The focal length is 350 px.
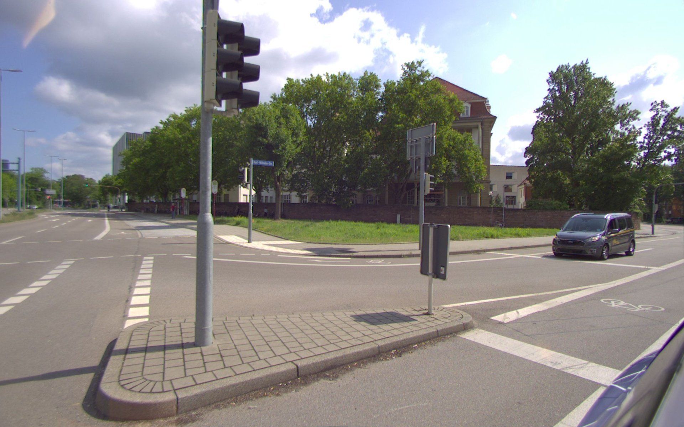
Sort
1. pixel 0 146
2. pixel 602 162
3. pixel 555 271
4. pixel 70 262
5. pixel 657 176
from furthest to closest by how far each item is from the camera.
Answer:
pixel 602 162 > pixel 657 176 > pixel 0 146 > pixel 555 271 > pixel 70 262

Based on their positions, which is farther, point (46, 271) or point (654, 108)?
point (654, 108)

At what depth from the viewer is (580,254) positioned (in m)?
14.5

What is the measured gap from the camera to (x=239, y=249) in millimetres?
12969

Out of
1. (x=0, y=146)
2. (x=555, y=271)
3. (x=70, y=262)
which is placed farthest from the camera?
(x=0, y=146)

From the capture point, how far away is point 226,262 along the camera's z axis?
992 centimetres

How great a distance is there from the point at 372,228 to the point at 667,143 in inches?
1550

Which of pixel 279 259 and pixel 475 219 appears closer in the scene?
pixel 279 259

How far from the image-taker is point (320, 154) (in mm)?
45848

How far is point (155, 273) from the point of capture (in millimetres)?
7909

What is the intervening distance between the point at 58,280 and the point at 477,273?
9632 mm

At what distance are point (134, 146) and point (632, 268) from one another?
221ft

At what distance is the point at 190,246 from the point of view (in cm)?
1297

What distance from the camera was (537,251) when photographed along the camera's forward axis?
1593cm

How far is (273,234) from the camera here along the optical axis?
18313 millimetres

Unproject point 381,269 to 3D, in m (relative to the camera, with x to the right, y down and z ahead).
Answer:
(1.24, 1.61, 9.87)

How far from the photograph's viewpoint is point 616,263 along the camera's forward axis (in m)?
12.0

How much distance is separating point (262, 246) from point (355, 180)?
111ft

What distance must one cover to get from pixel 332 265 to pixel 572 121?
54.1 metres

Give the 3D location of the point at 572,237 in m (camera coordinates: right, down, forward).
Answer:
(9.15, 1.05, 13.76)

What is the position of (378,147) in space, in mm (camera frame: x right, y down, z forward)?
(4737, -6915, 40966)

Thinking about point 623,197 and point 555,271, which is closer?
point 555,271

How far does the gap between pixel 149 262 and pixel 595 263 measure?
1404cm
